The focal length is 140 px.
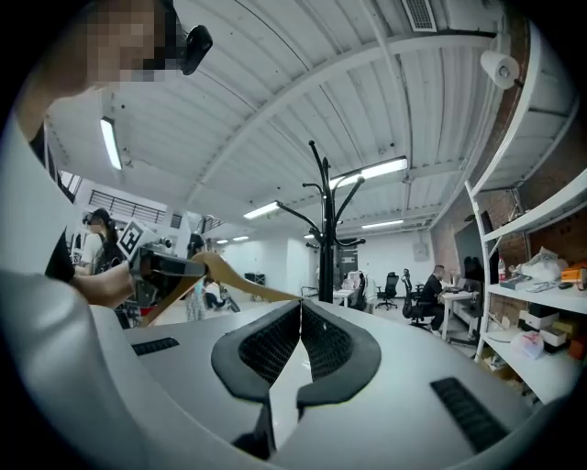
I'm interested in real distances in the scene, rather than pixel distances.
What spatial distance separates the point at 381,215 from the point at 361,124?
319.4cm

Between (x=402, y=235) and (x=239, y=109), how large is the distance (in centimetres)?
562.5

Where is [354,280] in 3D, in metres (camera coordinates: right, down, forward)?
(1.454, 1.223, 3.339)

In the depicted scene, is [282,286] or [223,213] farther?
[282,286]

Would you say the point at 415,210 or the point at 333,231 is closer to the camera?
the point at 333,231

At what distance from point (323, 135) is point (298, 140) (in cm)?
33.9

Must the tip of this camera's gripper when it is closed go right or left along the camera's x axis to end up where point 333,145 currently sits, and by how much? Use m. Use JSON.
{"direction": "right", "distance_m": 0.495}

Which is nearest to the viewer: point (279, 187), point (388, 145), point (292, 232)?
point (388, 145)

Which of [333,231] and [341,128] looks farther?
[341,128]

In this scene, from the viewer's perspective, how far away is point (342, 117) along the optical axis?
50.61 inches

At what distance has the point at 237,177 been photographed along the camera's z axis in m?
2.45

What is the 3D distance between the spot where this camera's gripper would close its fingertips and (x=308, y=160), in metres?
2.27

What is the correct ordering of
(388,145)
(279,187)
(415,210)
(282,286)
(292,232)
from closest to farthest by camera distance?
1. (388,145)
2. (279,187)
3. (415,210)
4. (282,286)
5. (292,232)

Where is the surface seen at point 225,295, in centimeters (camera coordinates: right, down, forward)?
(-199.5, 168.7, 333.1)

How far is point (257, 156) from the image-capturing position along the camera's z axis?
6.400 feet

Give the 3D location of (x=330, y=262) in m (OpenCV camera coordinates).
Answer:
(0.110, 0.101, 0.458)

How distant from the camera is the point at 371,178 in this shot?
2301 millimetres

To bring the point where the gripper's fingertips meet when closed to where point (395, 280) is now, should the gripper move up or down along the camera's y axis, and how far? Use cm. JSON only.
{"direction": "down", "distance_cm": 138.8}

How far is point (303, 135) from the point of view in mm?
1583

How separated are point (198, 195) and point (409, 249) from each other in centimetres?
669.4

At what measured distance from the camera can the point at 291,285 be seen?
457.3 centimetres

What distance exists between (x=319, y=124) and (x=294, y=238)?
3985 mm

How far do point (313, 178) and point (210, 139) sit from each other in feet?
5.95

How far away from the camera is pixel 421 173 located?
5.813ft

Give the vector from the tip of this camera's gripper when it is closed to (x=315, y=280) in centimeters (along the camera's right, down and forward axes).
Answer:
(66.6, 180.7, 516.0)

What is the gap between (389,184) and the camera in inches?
84.85

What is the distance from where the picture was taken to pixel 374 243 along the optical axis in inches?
190.03
